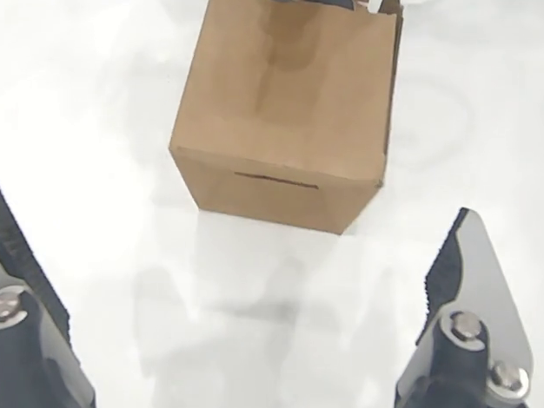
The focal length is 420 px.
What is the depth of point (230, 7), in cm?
18.1
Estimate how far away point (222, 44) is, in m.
0.18
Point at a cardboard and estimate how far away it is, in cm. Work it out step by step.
Position in the image: (286, 108)
Endpoints: (186, 82), (391, 105)
Size in pixels = √((391 - 186)² + (105 - 82)²) = 206 px
True size ≈ 8.4 cm
Depth = focal length · true size / size in pixels = 420 · 8.4 / 206 = 17.1 cm
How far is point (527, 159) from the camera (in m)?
0.24
